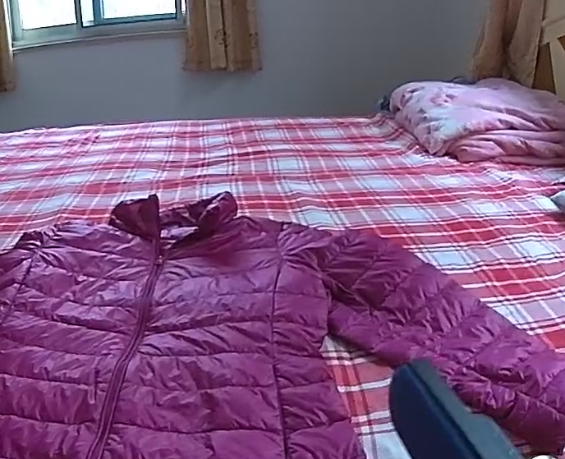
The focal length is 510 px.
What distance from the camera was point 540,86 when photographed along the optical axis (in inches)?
55.72

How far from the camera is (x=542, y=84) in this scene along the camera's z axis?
1.400 m

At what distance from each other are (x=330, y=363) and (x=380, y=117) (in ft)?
4.069

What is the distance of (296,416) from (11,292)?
0.337 m

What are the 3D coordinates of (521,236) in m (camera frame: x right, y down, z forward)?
(0.388, 0.013, 0.741)

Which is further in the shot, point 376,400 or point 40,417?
point 376,400

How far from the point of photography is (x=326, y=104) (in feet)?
7.851

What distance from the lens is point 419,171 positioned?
1.057 m

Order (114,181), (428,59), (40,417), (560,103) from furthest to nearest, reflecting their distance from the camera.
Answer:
(428,59)
(560,103)
(114,181)
(40,417)

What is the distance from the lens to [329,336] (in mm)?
510

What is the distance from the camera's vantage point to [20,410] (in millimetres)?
351

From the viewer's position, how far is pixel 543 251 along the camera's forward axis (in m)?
0.691

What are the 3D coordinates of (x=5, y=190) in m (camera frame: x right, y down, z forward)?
(-0.589, -0.083, 0.954)

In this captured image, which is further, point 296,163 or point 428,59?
point 428,59

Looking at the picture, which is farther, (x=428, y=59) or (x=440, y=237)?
(x=428, y=59)

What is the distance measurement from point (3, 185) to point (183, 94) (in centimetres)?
145.1

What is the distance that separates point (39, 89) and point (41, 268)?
2.066 m

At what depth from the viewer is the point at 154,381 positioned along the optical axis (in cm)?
40.5

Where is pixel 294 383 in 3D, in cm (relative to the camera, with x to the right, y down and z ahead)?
(1.3, 13.0, 41.3)

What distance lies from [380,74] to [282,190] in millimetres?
1641

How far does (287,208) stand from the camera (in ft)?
2.828

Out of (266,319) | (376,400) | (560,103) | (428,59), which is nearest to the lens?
(376,400)

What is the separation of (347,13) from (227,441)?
2.258 metres
